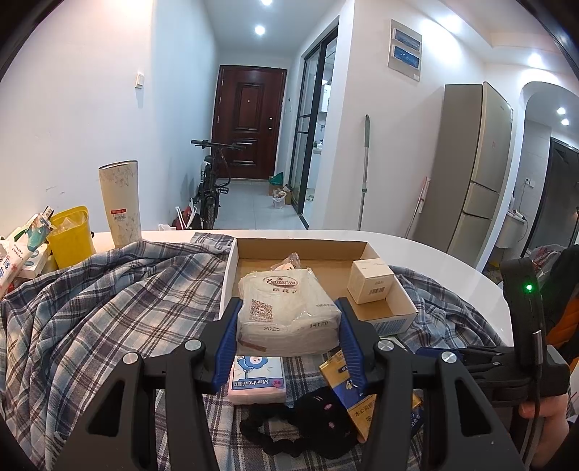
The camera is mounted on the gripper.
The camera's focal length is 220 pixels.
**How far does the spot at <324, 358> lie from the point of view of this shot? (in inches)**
about 8.9 in

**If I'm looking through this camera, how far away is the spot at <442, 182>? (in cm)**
about 146.4 cm

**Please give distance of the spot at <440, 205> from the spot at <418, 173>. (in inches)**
about 12.9 in

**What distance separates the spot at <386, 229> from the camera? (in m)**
about 1.767 m

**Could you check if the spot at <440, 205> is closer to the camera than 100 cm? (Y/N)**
N

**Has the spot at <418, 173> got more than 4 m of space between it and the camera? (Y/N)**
N

